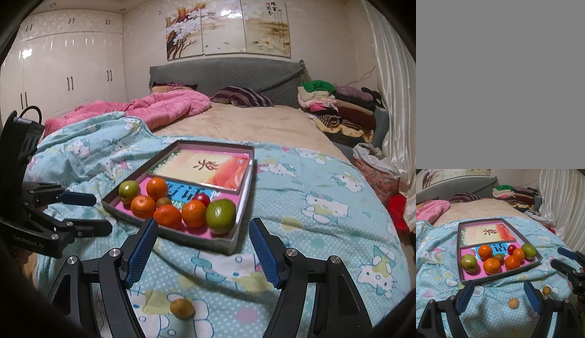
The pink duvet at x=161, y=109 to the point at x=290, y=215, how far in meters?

0.806 meters.

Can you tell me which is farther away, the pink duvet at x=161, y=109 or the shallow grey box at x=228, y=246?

The pink duvet.

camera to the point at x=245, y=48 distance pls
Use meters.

1.578 meters.

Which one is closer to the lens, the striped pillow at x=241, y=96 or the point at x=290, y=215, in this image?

The point at x=290, y=215.

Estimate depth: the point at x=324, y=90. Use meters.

1.076 meters.

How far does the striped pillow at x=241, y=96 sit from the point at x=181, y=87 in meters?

0.952 meters.

